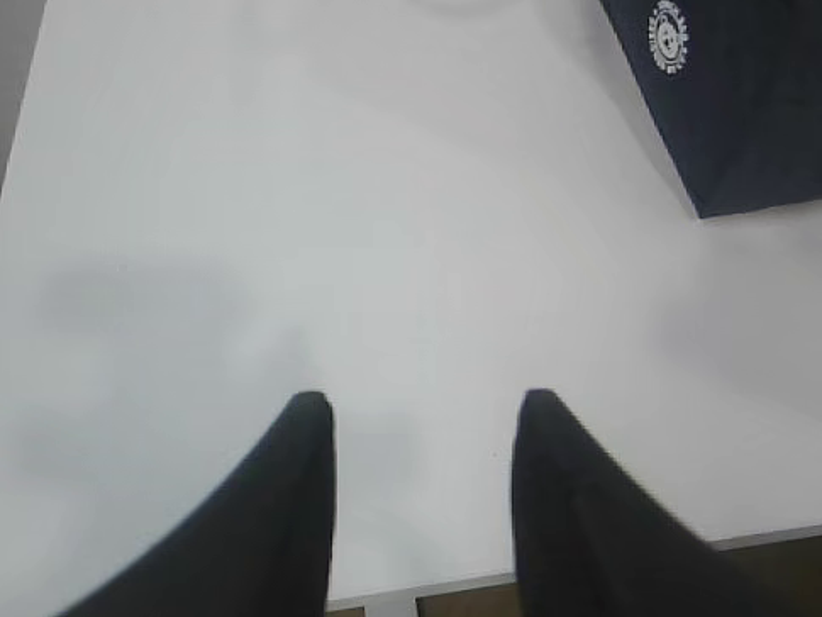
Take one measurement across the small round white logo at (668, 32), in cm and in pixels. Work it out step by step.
True size ≈ 3.2 cm
Edges: (668, 0), (668, 73)
Size in the image = 73 − 0 = 73 px
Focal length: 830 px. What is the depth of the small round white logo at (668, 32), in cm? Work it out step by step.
Depth = focal length × true size / size in the image = 830 × 3.2 / 73 = 36.4 cm
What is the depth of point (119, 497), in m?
0.347
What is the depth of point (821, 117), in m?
0.328
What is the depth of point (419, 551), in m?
0.319
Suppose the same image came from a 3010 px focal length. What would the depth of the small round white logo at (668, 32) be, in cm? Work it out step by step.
Depth = focal length × true size / size in the image = 3010 × 3.2 / 73 = 131.9 cm
